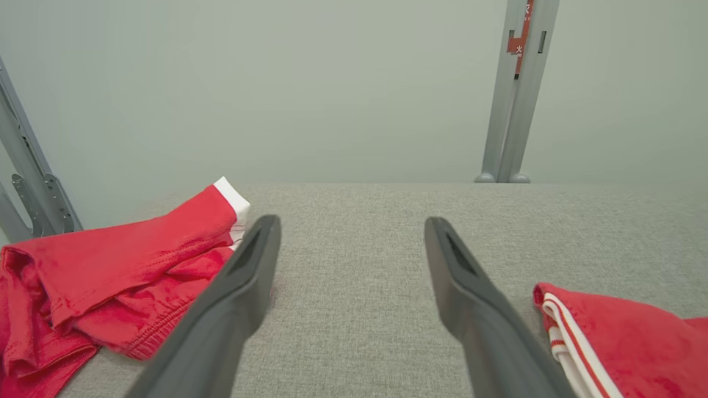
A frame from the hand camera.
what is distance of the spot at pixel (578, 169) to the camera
71.4cm

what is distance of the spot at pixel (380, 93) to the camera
66.9cm

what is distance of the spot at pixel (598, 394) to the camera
17.8cm

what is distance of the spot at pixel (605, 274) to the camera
27.1cm

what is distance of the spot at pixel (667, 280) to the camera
26.3cm

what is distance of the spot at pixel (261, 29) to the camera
62.7cm

